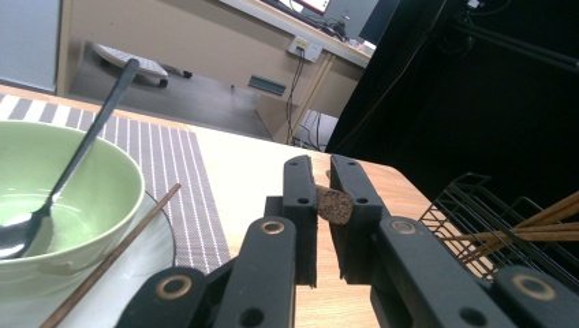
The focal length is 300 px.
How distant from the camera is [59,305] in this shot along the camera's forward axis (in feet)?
0.593

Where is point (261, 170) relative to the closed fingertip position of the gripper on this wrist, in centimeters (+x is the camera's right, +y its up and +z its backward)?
(-5.2, -0.2, -32.3)

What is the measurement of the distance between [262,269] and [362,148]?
1670 millimetres

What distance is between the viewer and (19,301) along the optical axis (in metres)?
0.174

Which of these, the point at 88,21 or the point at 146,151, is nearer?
the point at 146,151

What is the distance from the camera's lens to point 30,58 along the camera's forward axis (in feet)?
3.634

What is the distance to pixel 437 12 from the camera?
1.333 metres

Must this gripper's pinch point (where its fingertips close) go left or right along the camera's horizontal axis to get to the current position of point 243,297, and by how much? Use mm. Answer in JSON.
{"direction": "left", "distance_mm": 18}

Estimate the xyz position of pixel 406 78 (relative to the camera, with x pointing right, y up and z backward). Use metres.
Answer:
(0.584, 0.430, -1.486)

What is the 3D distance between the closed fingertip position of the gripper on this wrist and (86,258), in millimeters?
138

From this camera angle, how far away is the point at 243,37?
1.431m

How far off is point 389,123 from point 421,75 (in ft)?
0.943

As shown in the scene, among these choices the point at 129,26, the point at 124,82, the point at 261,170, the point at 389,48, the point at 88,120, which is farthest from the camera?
the point at 389,48

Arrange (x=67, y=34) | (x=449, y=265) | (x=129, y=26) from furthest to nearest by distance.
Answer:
1. (x=129, y=26)
2. (x=67, y=34)
3. (x=449, y=265)

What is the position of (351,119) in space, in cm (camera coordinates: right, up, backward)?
(33.8, 24.5, -163.5)

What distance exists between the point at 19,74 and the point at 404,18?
163.1 cm

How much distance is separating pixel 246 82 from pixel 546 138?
132.5 cm

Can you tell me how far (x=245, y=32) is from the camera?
141.9 centimetres

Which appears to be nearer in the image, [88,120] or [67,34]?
[88,120]

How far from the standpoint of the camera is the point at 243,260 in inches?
2.36

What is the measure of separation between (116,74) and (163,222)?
182.4 centimetres

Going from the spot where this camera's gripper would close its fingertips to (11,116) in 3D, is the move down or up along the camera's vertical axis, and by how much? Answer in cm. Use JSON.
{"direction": "up", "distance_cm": 5.5}

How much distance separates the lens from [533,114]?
1.148 meters

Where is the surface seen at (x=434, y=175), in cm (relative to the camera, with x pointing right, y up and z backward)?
(71.6, -5.7, -146.2)

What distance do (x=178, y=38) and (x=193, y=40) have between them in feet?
0.215

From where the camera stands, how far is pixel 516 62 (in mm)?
1220
